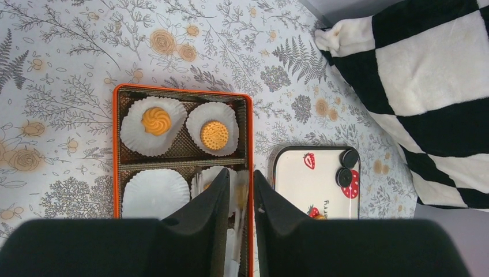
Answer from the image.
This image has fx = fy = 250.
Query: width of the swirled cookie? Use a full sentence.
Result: The swirled cookie is approximately 3.8 cm in width.
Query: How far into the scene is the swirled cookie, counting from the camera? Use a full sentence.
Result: The swirled cookie has a depth from the camera of 36.2 cm.
